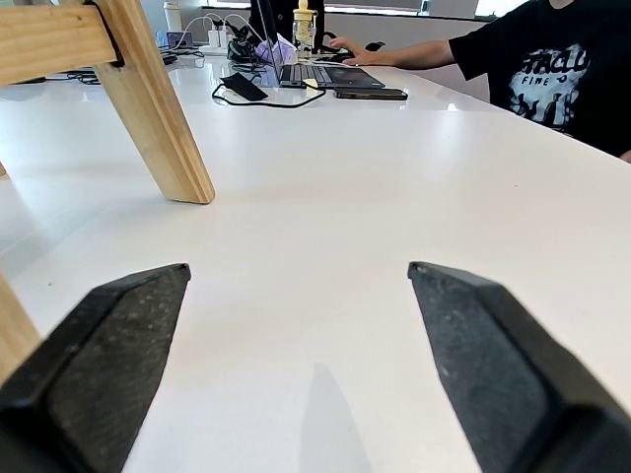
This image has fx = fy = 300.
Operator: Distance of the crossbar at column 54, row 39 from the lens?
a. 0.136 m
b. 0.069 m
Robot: a
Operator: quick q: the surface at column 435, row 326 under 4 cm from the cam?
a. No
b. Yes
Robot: a
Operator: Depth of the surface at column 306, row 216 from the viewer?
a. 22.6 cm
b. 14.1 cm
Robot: a
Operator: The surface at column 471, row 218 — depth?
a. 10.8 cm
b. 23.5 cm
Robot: b
